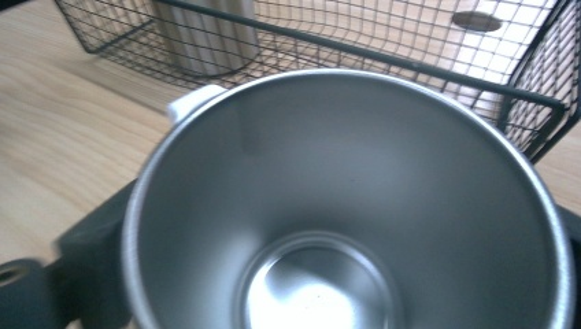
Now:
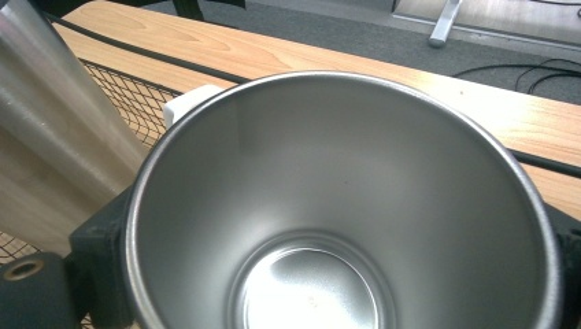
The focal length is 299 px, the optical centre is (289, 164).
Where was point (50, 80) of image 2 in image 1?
out of view
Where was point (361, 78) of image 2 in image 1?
moved
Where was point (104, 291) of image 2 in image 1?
on the gripper
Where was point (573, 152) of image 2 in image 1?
out of view
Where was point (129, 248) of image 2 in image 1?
on the gripper
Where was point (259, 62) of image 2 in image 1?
out of view
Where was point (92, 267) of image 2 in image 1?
on the gripper
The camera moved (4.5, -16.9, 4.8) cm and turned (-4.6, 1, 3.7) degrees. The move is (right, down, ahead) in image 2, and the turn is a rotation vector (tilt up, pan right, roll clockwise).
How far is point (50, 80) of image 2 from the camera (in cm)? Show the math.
Match in image 1: out of view, so can't triangulate
Depth ≈ 12.8 cm
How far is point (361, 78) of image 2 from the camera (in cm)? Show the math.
Match in image 1: it moved, so can't triangulate
Depth ≈ 8.6 cm
